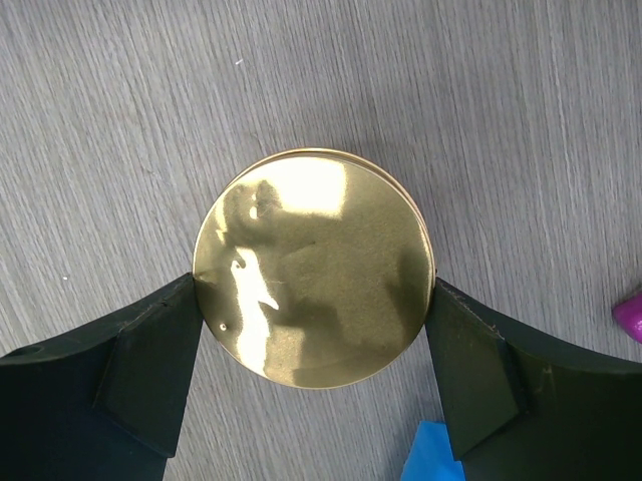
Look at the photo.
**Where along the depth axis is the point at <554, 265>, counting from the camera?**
218mm.

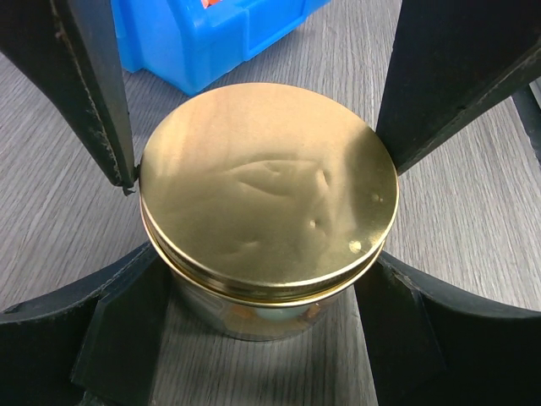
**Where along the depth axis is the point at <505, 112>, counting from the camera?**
249mm.

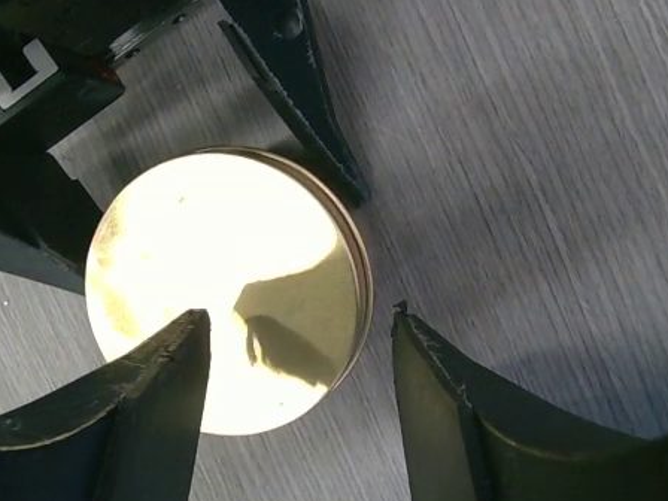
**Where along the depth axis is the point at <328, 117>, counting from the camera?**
175mm.

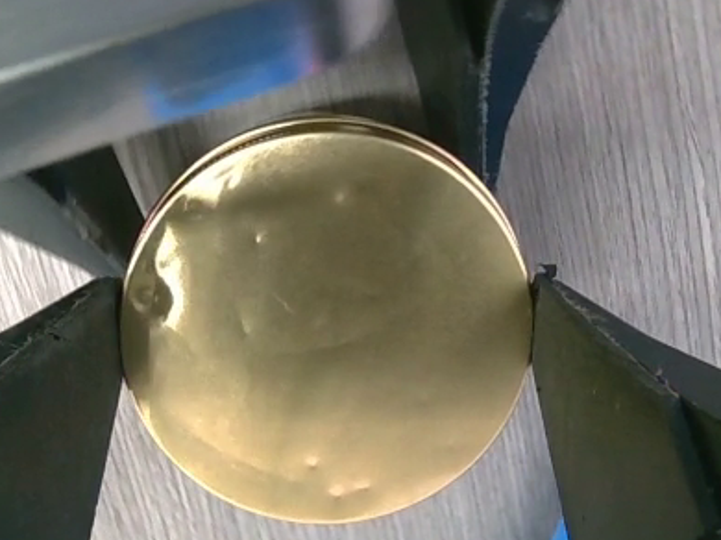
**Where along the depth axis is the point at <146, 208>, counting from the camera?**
201mm.

